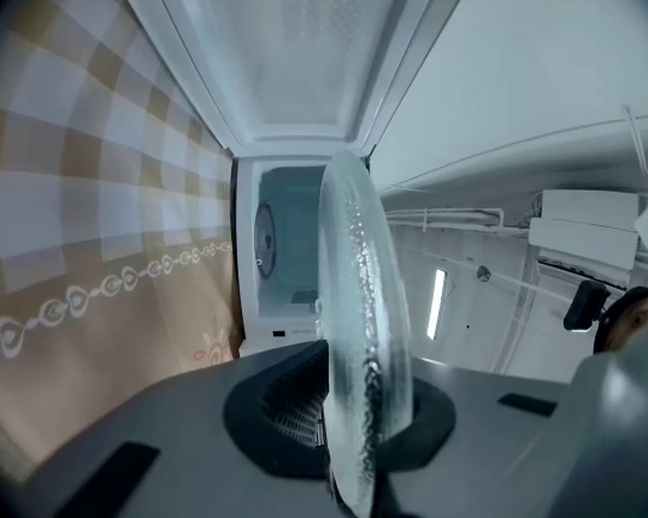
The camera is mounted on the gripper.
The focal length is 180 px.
In the actual world, the spot at pixel (x=277, y=264) is how far from the spot at pixel (x=192, y=233)?
Answer:
~326 mm
The spot at pixel (x=245, y=301) and the spot at pixel (x=192, y=233): which is further from the camera?
Answer:
The spot at pixel (x=245, y=301)
What depth would a depth sensor at the camera report for the spot at pixel (x=394, y=192)?
Answer:
~2852 mm
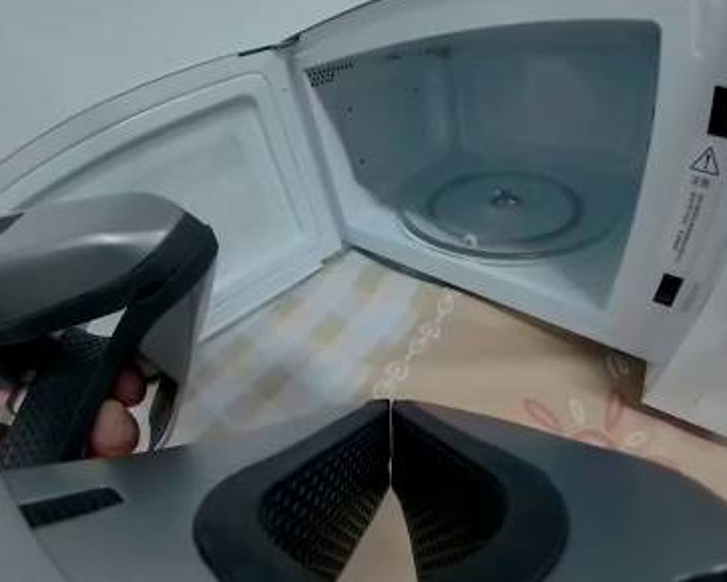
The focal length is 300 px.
In the actual world, the turntable plate at (x=503, y=211) is how far from the spot at pixel (x=597, y=181)?
Answer:
~136 mm
The turntable plate at (x=503, y=211) and the spot at pixel (x=171, y=147): which is further from the camera?
Answer:
The turntable plate at (x=503, y=211)
What depth would a depth sensor at the camera report for the spot at pixel (x=266, y=259)?
Answer:
~322 mm
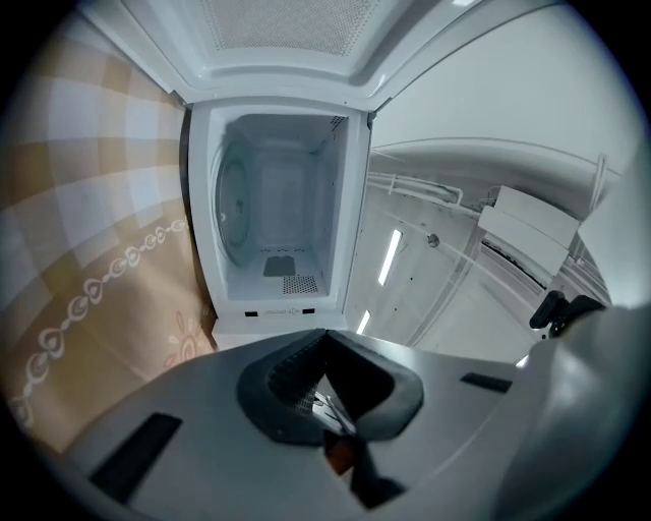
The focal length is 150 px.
In the actual world, the plate at (x=233, y=199) is how far from the spot at pixel (x=317, y=237)?
Answer:
~232 mm
The spot at pixel (x=317, y=237) and the plate at (x=233, y=199): which is further from the camera?
Answer:
The spot at pixel (x=317, y=237)
What depth would a depth sensor at the camera report for the spot at pixel (x=283, y=255)?
Answer:
~411 mm
